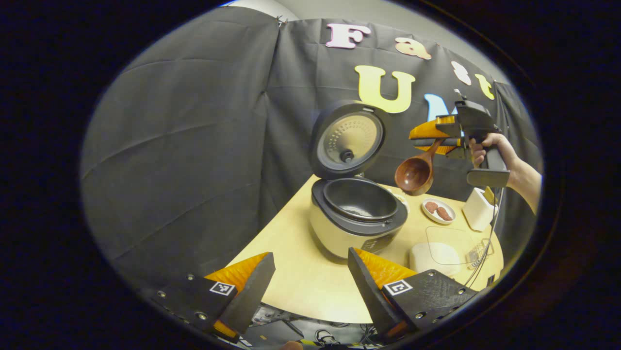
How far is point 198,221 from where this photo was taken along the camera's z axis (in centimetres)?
57.0

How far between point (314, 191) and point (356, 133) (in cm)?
21.7

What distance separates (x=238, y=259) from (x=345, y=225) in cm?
29.3

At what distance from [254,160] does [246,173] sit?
103 mm

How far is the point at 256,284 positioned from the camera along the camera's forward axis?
8.3 centimetres

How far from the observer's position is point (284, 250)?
384 mm

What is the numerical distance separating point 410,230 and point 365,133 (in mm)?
444

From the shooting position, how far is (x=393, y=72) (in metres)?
0.59

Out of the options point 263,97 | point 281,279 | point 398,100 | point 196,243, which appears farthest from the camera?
point 263,97

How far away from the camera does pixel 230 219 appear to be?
760mm

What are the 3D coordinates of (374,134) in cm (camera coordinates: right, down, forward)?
(18.4, -15.1, 41.5)

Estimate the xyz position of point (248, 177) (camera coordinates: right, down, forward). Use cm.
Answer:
(-36.8, -1.5, 83.2)

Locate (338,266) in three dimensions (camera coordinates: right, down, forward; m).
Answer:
(0.068, 0.259, 0.347)

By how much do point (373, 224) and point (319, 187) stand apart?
19.7 centimetres

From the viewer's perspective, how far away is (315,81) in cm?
72.9

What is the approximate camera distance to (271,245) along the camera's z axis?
1.285ft

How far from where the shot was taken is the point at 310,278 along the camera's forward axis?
0.998ft

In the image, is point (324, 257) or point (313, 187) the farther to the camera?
point (313, 187)

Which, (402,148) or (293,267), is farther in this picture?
(402,148)

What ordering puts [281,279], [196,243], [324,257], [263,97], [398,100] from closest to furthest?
[281,279]
[324,257]
[196,243]
[398,100]
[263,97]

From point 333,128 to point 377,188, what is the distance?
0.27m

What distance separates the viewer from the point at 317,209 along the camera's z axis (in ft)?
1.27

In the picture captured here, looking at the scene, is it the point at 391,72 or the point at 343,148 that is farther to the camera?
the point at 391,72
